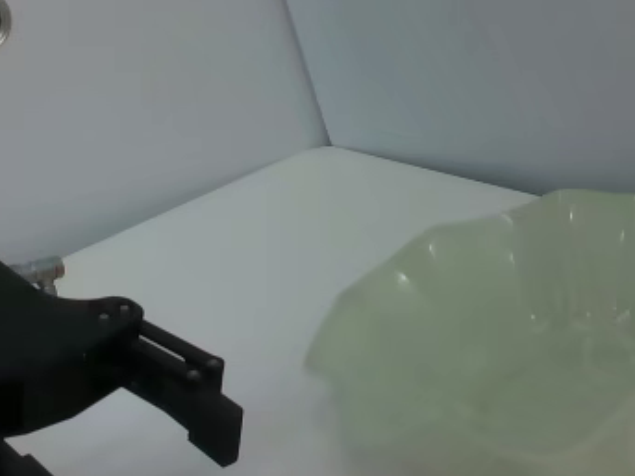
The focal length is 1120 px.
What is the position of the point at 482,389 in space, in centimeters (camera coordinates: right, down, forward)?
(7.7, 7.1, 53.2)

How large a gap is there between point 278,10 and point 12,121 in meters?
0.240

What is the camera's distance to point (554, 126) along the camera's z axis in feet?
2.391

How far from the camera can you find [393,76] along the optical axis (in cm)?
85.3

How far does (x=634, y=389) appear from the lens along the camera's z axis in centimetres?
50.4

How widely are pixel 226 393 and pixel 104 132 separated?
0.363 metres

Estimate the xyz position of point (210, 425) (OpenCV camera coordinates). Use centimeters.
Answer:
(-3.4, 6.0, 35.7)

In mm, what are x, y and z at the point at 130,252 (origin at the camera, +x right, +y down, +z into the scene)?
(-145, 12, 863)

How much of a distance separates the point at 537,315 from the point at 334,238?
241 mm

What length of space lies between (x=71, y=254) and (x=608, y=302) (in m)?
0.486

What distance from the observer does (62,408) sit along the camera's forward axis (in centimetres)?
35.3

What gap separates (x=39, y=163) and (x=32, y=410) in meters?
0.568

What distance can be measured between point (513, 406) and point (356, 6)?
1.393 ft

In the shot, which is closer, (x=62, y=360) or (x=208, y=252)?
(x=62, y=360)

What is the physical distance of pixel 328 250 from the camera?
0.757 metres

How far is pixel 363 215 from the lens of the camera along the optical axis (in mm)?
798

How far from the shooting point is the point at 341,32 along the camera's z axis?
0.886m

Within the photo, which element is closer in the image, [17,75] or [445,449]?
[445,449]

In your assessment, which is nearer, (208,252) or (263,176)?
(208,252)

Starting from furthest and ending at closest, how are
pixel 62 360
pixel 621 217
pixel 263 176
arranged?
pixel 263 176 > pixel 621 217 > pixel 62 360

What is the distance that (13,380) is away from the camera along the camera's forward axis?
0.335 m

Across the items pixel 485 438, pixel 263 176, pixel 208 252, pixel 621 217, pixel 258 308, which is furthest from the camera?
pixel 263 176

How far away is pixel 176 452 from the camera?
1.844 ft
